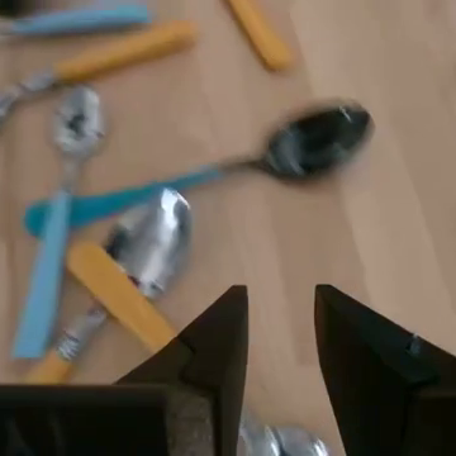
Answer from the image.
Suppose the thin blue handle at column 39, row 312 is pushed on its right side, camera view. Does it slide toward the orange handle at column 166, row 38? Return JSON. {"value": "no"}
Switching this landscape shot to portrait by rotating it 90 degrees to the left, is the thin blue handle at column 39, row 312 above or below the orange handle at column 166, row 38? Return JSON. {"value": "below"}
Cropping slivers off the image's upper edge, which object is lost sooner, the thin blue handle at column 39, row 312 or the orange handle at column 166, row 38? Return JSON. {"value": "the orange handle"}
